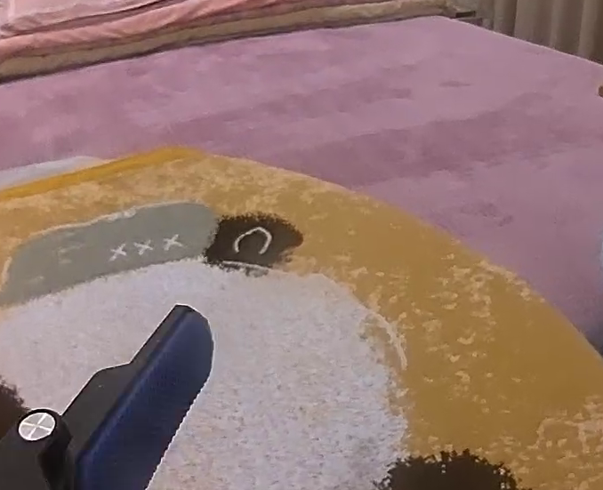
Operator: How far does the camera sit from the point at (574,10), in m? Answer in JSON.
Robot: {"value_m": 1.817}
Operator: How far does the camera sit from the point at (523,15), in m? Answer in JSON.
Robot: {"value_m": 2.050}
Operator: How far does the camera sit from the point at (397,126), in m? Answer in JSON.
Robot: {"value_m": 0.930}
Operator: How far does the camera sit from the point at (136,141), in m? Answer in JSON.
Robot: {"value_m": 0.930}
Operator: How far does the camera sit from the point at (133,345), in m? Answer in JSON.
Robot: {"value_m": 0.250}
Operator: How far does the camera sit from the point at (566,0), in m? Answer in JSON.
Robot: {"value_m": 1.826}
